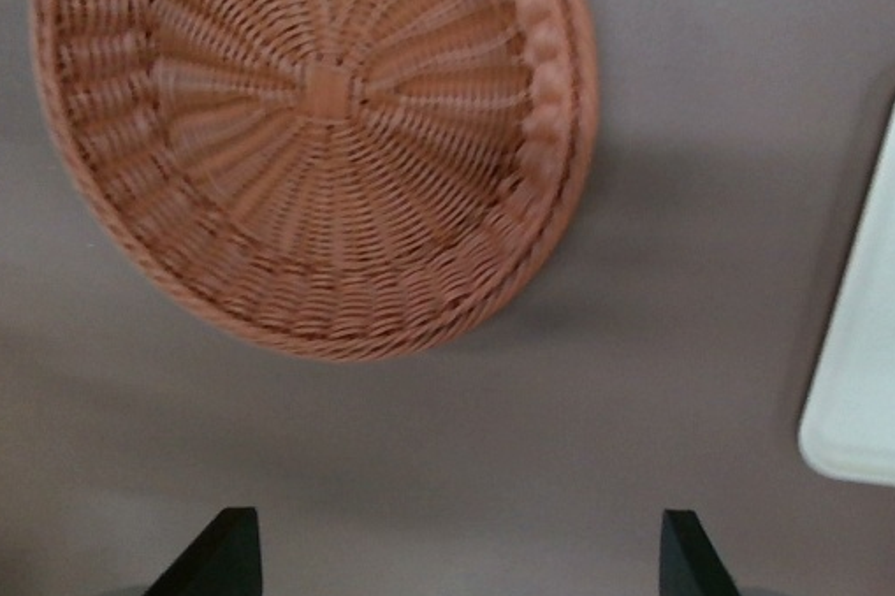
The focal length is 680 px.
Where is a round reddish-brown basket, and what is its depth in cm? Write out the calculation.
Pixel: (319, 79)
Endpoints: (48, 114), (596, 114)
Size in the image = 596 − 48 = 548 px
Physical size ≈ 29.0 cm
Depth = focal length × physical size ÷ size in the image = 680 × 29.0 ÷ 548 = 36.0 cm
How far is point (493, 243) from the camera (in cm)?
38.5
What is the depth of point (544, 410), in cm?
46.0
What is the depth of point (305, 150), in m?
0.40
